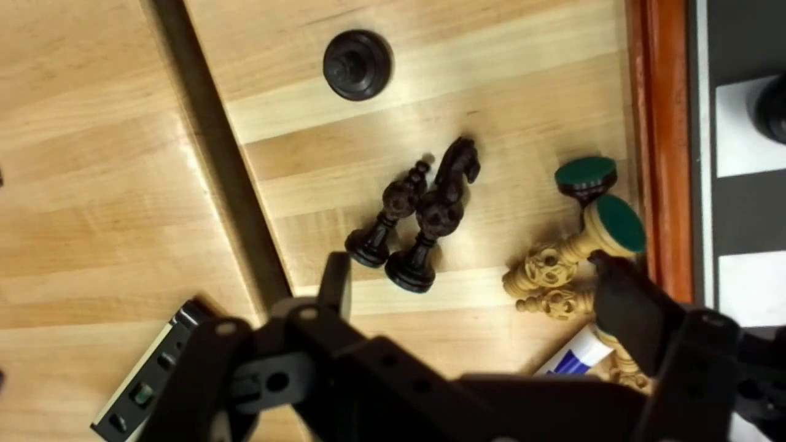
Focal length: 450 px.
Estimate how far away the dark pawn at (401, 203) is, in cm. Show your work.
Actual span ≈ 6.8 cm
Endpoints: (357, 261), (429, 168)
Apparent span = sqrt((429 - 357)^2 + (261 - 168)^2) = 118 px
Distance = focal length * actual span / apparent span = 450 * 6.8 / 118 = 25.9 cm
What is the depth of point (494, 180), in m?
0.251
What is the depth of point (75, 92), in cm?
30.7
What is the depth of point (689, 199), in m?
0.211
